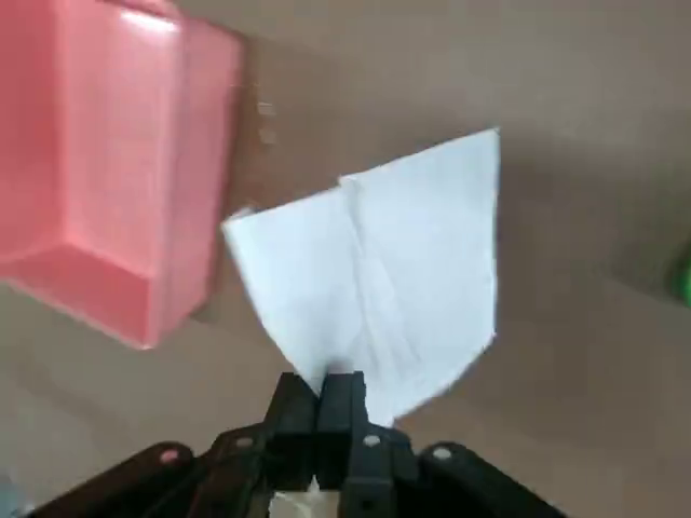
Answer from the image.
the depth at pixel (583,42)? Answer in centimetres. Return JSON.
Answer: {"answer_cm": 31.0}
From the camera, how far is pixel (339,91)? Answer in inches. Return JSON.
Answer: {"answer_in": 15.0}
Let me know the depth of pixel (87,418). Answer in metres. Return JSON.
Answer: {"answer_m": 0.689}
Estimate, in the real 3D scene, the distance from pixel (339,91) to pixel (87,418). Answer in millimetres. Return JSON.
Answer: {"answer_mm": 670}
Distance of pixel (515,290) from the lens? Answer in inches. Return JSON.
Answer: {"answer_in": 15.3}
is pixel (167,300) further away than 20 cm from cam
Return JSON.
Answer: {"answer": true}
